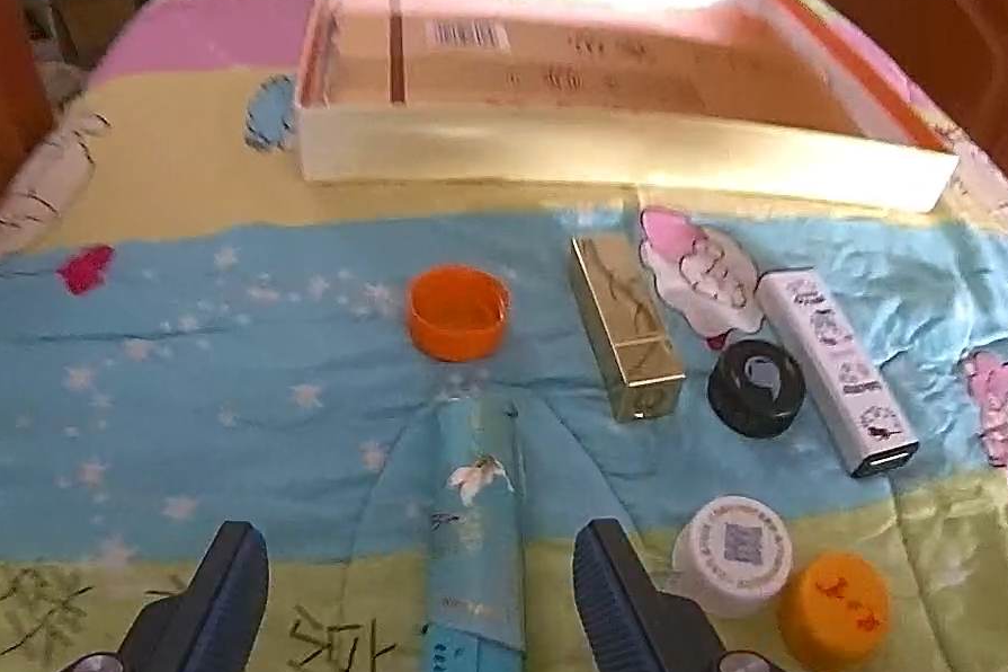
After a pan to centre the white cartoon-print box at pixel (841, 369) that stops halfway, on which side of centre does the white cartoon-print box at pixel (841, 369) remain, right or left? -> right
If a gripper meant to grasp the rightmost of the orange cap at pixel (454, 311) or the white lid at pixel (732, 553) in the image slipped onto the other one, which did it end up grasping? -> the orange cap
Which way, right or left in the image, would the orange cap at pixel (454, 311) be shoved if the black lid at pixel (756, 388) were pushed straight into it? -> left
